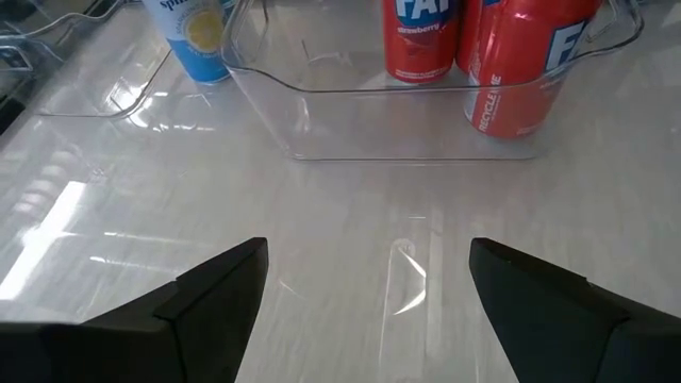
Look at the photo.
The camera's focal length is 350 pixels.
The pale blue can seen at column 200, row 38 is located 320 mm from the end effector's fingertips.
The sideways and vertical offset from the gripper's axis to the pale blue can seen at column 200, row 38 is 151 mm left and 84 mm up.
